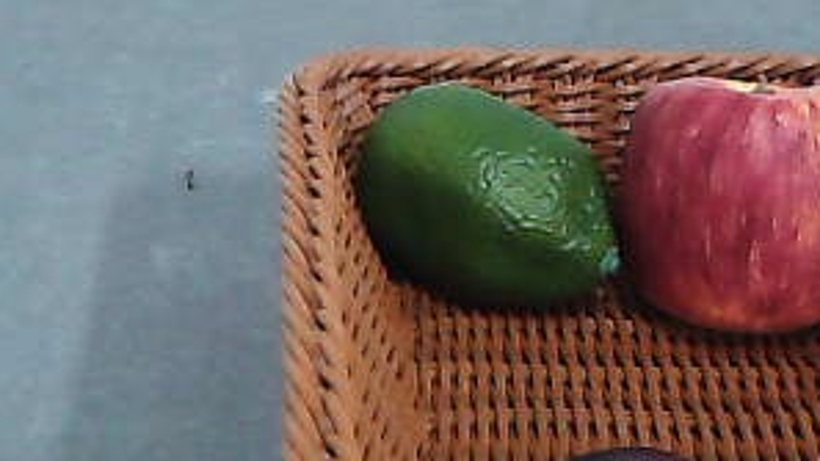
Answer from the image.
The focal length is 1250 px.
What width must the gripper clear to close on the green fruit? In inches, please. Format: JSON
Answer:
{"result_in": 2.3}
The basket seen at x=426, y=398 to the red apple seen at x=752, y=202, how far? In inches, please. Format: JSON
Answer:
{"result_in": 3.9}
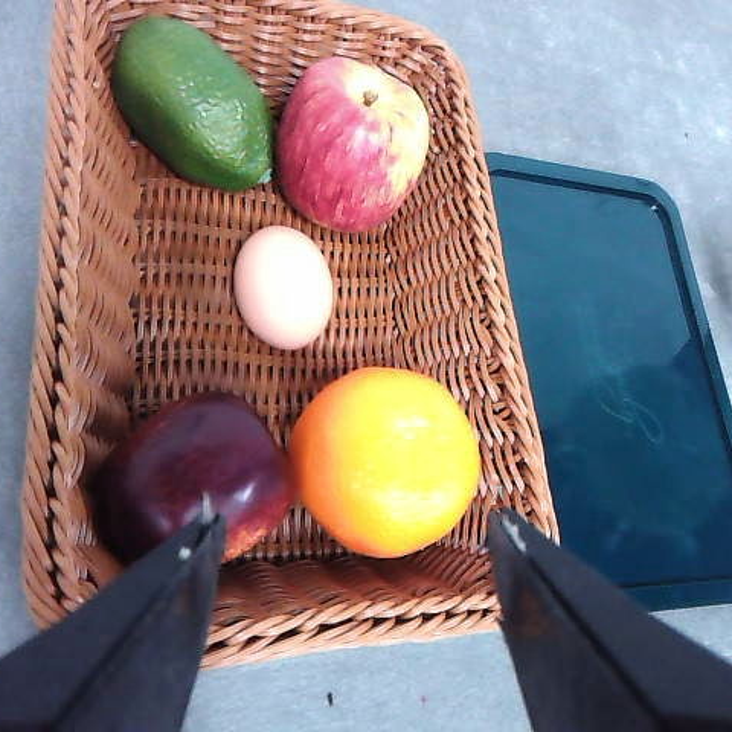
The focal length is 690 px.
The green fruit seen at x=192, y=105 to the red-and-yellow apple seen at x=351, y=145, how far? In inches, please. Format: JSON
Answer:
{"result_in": 2.7}
